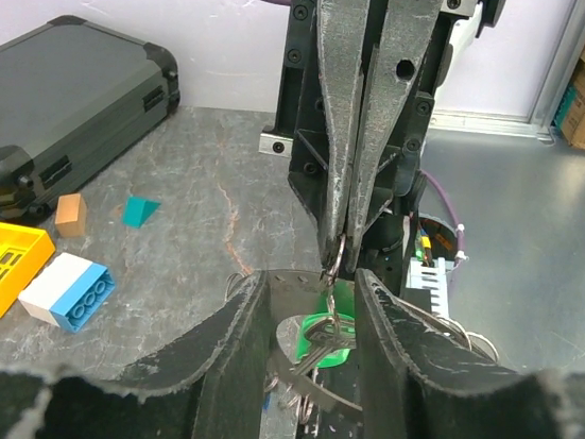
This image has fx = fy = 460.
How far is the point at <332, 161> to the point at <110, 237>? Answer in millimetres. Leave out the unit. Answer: 451
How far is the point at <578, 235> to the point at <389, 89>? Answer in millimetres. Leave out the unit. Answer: 480
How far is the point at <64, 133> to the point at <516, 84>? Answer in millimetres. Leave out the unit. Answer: 635
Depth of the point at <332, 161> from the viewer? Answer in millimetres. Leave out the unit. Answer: 167
